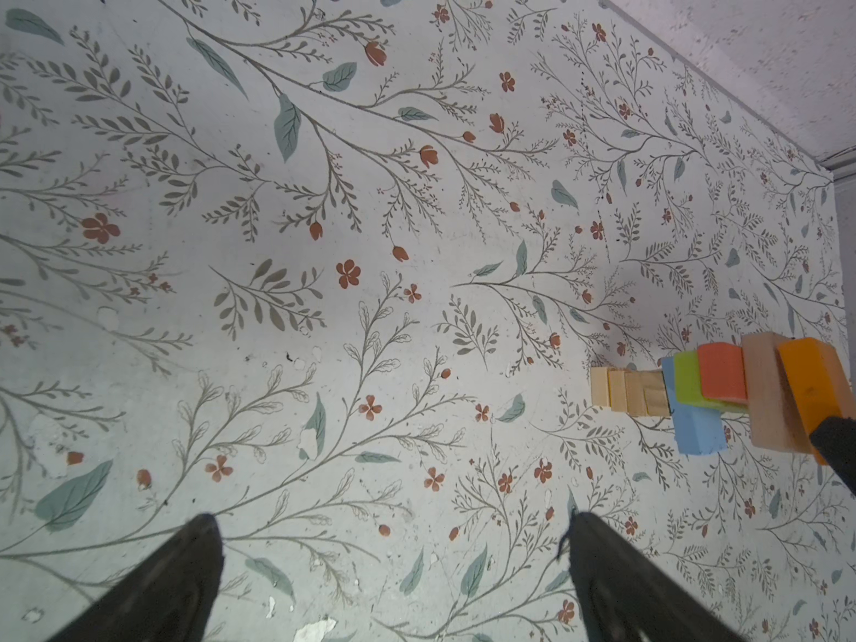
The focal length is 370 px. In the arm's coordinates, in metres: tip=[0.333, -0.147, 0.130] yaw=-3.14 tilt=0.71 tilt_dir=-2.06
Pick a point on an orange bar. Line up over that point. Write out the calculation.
Orange bar: pixel (808, 392)
Where the gripper would land: (311, 451)
Gap right in the picture ≈ 0.229 m
Gap up in the picture ≈ 0.031 m
Picture right, in the arm's axes = (cos(yaw), sin(yaw)) = (cos(-3.14), sin(-3.14)) = (-1.000, -0.002)
Picture up, in the arm's axes = (-sin(yaw), cos(yaw)) = (0.002, -1.000)
Move = gap right * picture right + gap up * picture up = 0.229 * (-1.000, -0.002) + 0.031 * (0.002, -1.000) = (-0.229, -0.031) m
Target = tip + move = (0.333, -0.147) + (-0.229, -0.031) = (0.104, -0.178) m
Distance to move = sqrt((-0.229)^2 + (-0.031)^2) = 0.231 m
Lined up already (within 0.02 m)? 0.231 >= 0.02, so no
